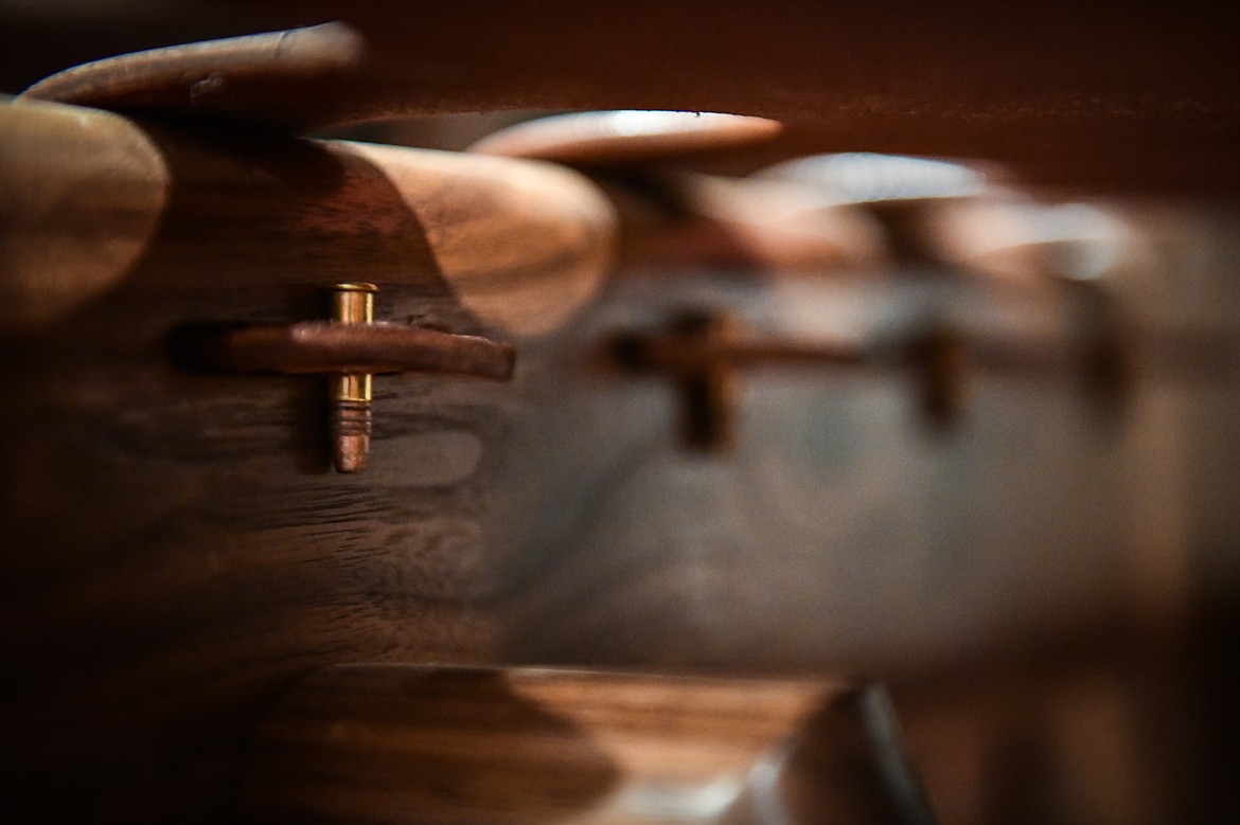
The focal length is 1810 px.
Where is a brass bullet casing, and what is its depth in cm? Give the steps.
Pixel: (352, 386)
Edge pixels: (350, 472), (352, 284)
Size in the image = sqrt((352 - 350)**2 + (472 - 284)**2) = 188 px
Real size ~ 2.5 cm
Depth = focal length * real size / size in the image = 1810 * 2.5 / 188 = 24.1 cm
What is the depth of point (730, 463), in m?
0.346
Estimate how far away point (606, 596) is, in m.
0.310
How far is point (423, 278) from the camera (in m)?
0.262
